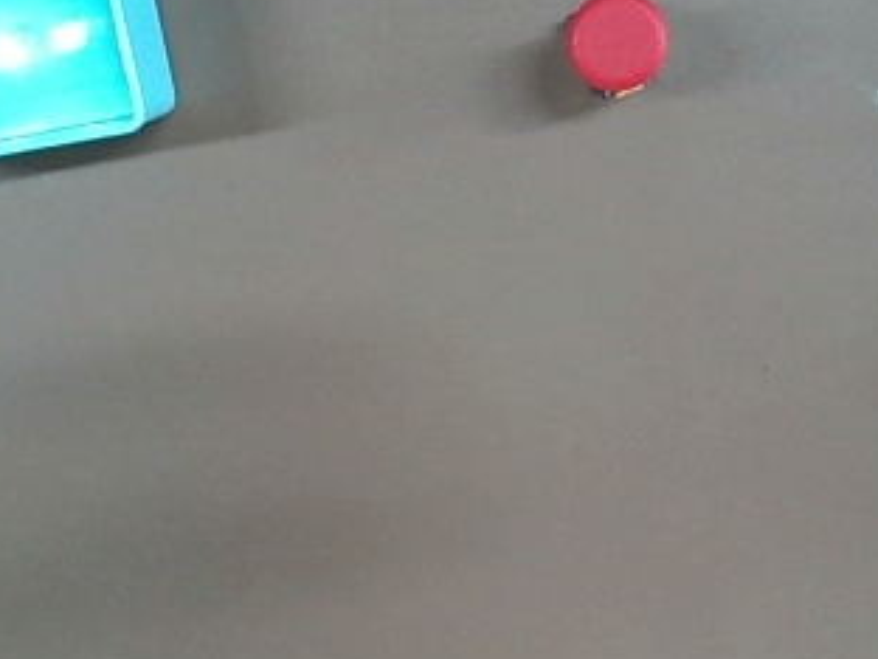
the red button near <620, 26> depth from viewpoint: 0.423 m
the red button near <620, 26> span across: 0.039 m
